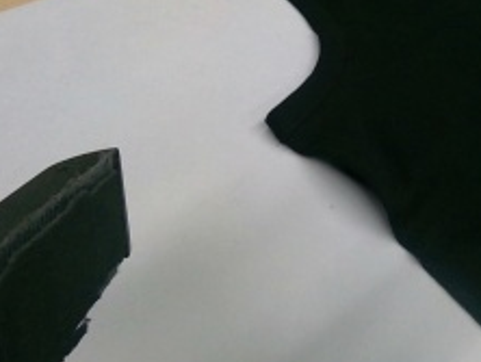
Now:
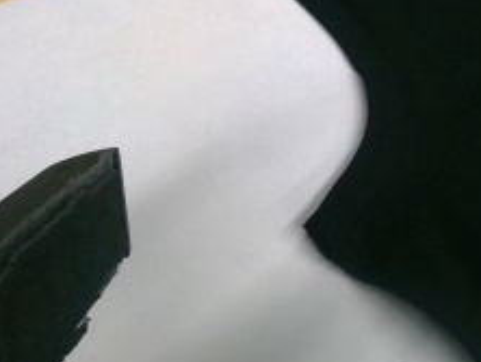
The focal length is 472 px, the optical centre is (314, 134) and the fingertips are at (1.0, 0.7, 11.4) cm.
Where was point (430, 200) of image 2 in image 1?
[359, 108]
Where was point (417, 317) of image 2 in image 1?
[341, 176]
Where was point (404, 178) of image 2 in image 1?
[341, 95]
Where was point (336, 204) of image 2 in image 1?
[289, 108]
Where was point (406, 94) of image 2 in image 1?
[350, 44]
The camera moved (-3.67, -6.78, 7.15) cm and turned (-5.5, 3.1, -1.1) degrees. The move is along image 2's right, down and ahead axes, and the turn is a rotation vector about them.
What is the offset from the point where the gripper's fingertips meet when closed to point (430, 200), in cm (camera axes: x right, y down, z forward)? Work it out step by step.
Match in image 1: (359, 108)
Lens distortion: small
Corrected for the turn = (359, 108) rotated by (5.5, -3.1, 1.1) degrees = (335, 63)
Parallax in y = 63 - 200 = -137 px
Pixels from centre = 63 - 134 = -71 px
Depth = (focal length * move down - pixels from centre * move ahead) / parallax = (472 * (-6.78) - (-71) * 7.15) / (-137) = (-3200.16 - (-507.65)) / (-137) = -2692.51 / (-137) = 19.7 cm
Right of the camera = (x - centre x) * depth / focal length = (430 - 314) * 19.7 / 472 = 4.8 cm
Down from the camera = (y - centre y) * depth / focal length = (200 - 134) * 19.7 / 472 = 2.8 cm
Offset = (right, down, depth) - fingertips = (4.8, 2.8, 19.7) - (1.0, 0.7, 11.4) = (3.8, 2.1, 8.3) cm
Between the fingers? no
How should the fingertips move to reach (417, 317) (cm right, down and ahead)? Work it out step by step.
Match in image 1: (341, 176)
Lens distortion: small
Corrected for the turn = (341, 176) rotated by (5.5, -3.1, 1.1) degrees = (315, 131)
Parallax in y = 131 - 317 = -186 px
Pixels from centre = 131 - 134 = -3 px
Depth = (focal length * move down - pixels from centre * move ahead) / parallax = (472 * (-6.78) - (-3) * 7.15) / (-186) = (-3200.16 - (-21.45)) / (-186) = -3178.71 / (-186) = 17.1 cm
Right of the camera = (x - centre x) * depth / focal length = (417 - 314) * 17.1 / 472 = 3.7 cm
Down from the camera = (y - centre y) * depth / focal length = (317 - 134) * 17.1 / 472 = 6.6 cm
Offset = (right, down, depth) - fingertips = (3.7, 6.6, 17.1) - (1.0, 0.7, 11.4) = (2.7, 5.9, 5.7) cm
Between the fingers? no
